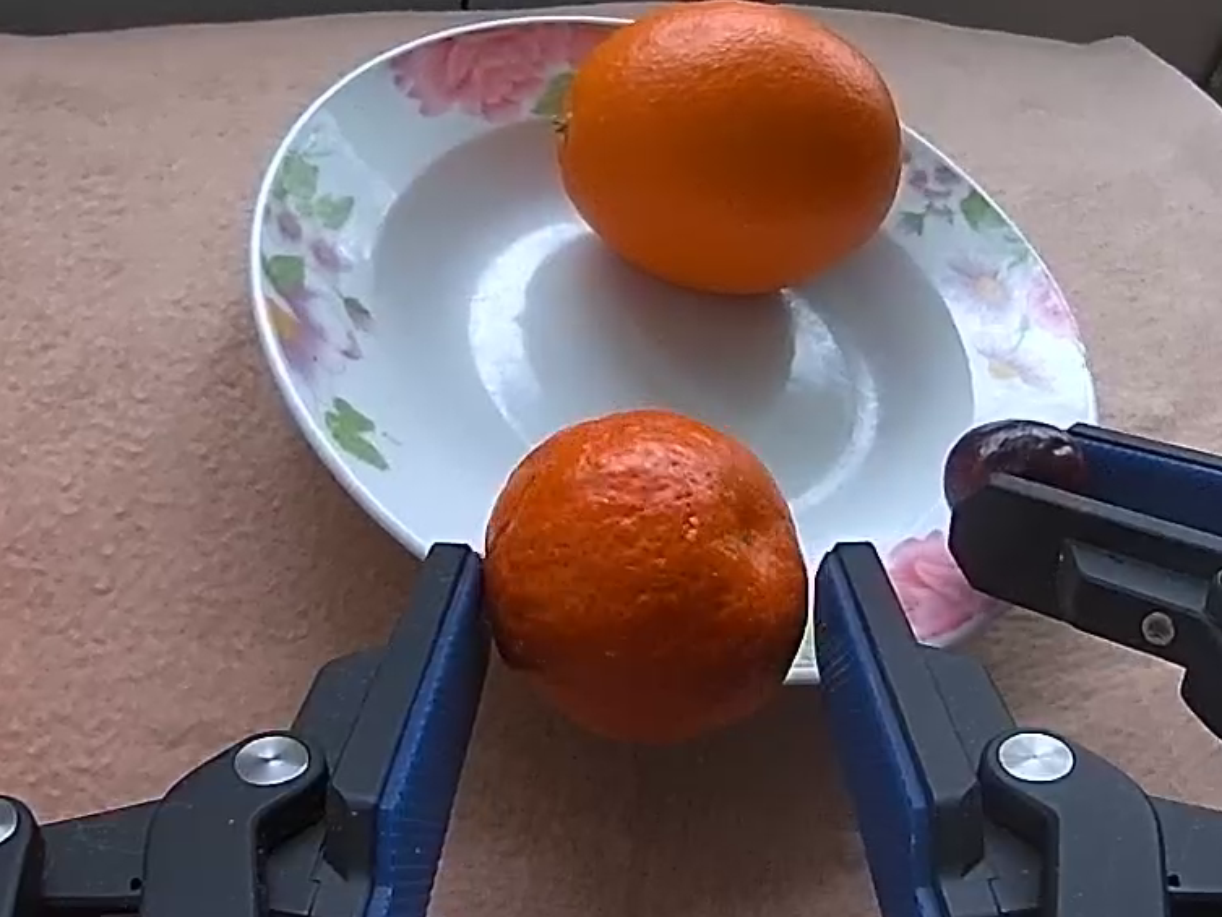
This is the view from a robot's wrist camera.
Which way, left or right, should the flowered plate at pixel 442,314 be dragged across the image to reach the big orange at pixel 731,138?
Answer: right
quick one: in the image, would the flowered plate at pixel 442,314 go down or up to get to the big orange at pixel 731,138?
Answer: up
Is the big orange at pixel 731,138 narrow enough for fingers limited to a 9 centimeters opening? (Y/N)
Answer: Y
